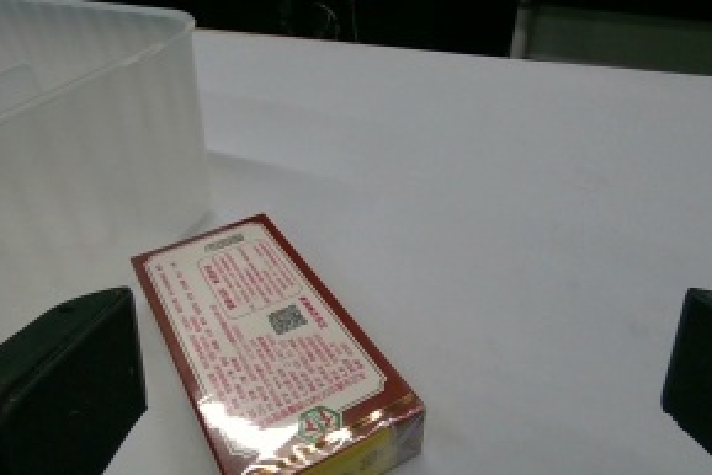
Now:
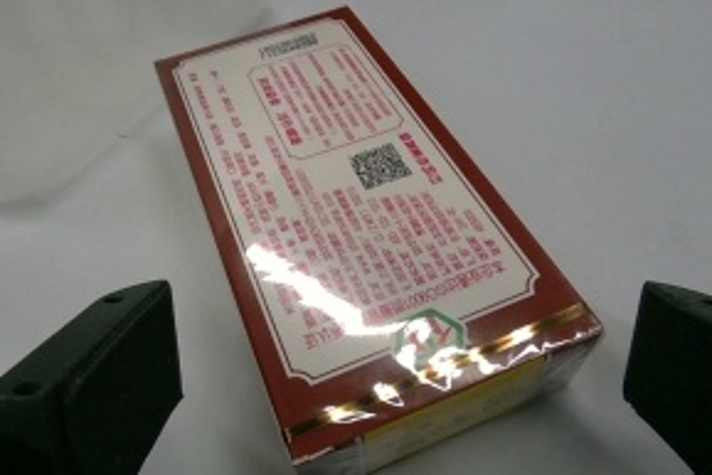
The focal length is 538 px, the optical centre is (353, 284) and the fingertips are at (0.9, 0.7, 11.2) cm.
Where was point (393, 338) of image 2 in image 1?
[296, 425]
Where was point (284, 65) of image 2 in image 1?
[222, 255]
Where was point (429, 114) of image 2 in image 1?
[319, 283]
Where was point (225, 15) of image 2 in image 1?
[177, 221]
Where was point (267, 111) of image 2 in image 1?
[211, 288]
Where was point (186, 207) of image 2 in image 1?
[155, 356]
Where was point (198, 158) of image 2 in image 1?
[165, 322]
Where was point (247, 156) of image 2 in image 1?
[199, 318]
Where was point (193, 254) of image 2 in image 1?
[162, 388]
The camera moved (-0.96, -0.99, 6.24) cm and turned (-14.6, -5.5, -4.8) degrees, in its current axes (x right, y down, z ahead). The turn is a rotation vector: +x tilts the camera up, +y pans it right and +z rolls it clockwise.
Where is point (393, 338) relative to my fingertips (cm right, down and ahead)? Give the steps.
Same point in image 1: (296, 425)
Lens distortion: small
Without the rotation = (296, 425) rotated by (14.6, 5.5, 4.8) degrees = (344, 282)
Disparity in y = 282 - 338 = -56 px
Pixels from centre = 282 - 284 = -2 px
Depth = (focal length * move down - pixels from centre * move ahead) / disparity = (538 * (-0.99) - (-2) * 6.24) / (-56) = (-532.62 - (-12.48)) / (-56) = -520.14 / (-56) = 9.3 cm
Right of the camera = (x - centre x) * depth / focal length = (393 - 353) * 9.3 / 538 = 0.7 cm
Down from the camera = (y - centre y) * depth / focal length = (338 - 284) * 9.3 / 538 = 0.9 cm
From the fingertips = (right, down, depth) - fingertips = (0.7, 0.9, 9.3) - (0.9, 0.7, 11.2) = (-0.2, 0.2, -1.9) cm
Between the fingers? yes
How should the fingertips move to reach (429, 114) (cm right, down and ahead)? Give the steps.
Same point in image 1: (319, 283)
Lens distortion: small
Without the rotation = (319, 283) rotated by (14.6, 5.5, 4.8) degrees = (377, 142)
Disparity in x = 377 - 429 = -52 px
Pixels from centre = 377 - 353 = 24 px
Depth = (focal length * move right - pixels from centre * move ahead) / disparity = (538 * (-0.96) - 24 * 6.24) / (-52) = (-516.48 - 149.76) / (-52) = -666.24 / (-52) = 12.8 cm
Right of the camera = (x - centre x) * depth / focal length = (429 - 353) * 12.8 / 538 = 1.8 cm
Down from the camera = (y - centre y) * depth / focal length = (114 - 284) * 12.8 / 538 = -4.0 cm
From the fingertips = (right, down, depth) - fingertips = (1.8, -4.0, 12.8) - (0.9, 0.7, 11.2) = (0.9, -4.7, 1.6) cm
Between the fingers? no
